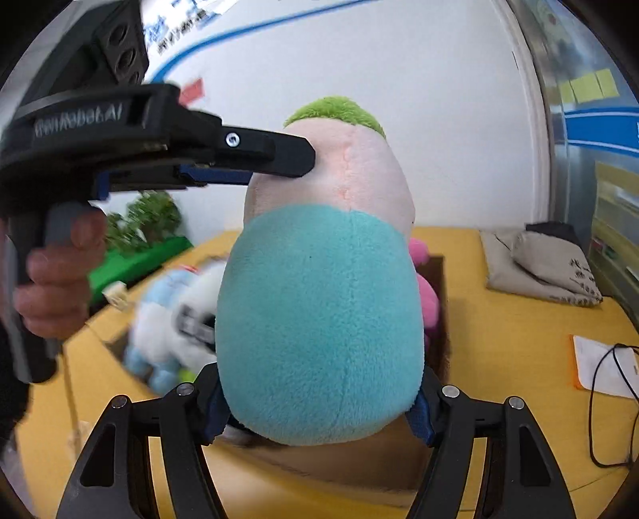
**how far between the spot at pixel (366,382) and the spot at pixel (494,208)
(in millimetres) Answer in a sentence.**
The Euclidean distance from the spot at pixel (366,382) to the spot at pixel (494,208) measures 817 millimetres.

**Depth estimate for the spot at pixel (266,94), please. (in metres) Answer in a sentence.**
From where the picture was taken, the spot at pixel (266,94) is about 0.701 metres away.

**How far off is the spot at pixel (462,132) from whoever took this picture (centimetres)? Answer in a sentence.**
The estimated depth of the spot at pixel (462,132) from the camera is 54.8 centimetres.

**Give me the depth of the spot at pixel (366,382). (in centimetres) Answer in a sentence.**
Looking through the camera, the spot at pixel (366,382) is about 6.7 centimetres away.

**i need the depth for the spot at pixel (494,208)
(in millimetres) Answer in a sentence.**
The spot at pixel (494,208) has a depth from the camera of 615 millimetres.

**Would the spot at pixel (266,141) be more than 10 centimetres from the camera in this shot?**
no

